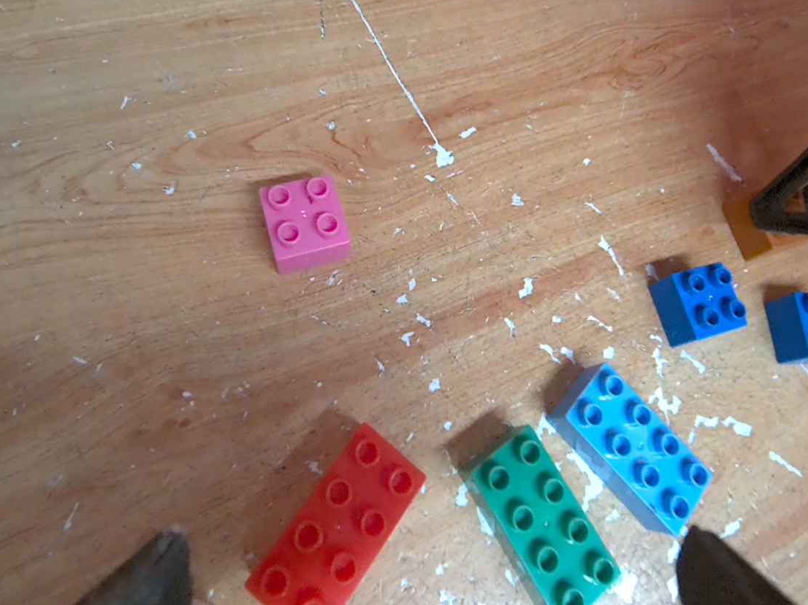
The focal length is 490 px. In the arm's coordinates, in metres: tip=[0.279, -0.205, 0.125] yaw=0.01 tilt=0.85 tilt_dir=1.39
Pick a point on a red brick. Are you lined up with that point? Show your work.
Red brick: at (337, 537)
Going straight down, the gripper lands at: (373, 519)
Offset right in the image ≈ -0.012 m
Offset up in the image ≈ -0.006 m
Image right, in the arm's axes = (cos(yaw), sin(yaw)) = (cos(0.01), sin(0.01)) = (1.000, 0.010)
Image up, in the arm's axes = (-sin(yaw), cos(yaw)) = (-0.010, 1.000)
Move = offset right * image right + offset up * image up = -0.012 * (1.000, 0.010) + (-0.006) * (-0.010, 1.000) = (-0.012, -0.006) m
Goal = tip + move = (0.279, -0.205) + (-0.012, -0.006) = (0.267, -0.211) m
Distance to move = sqrt((-0.012)^2 + (-0.006)^2) = 0.013 m
Lined up (within 0.02 m)? 0.013 < 0.02, so yes
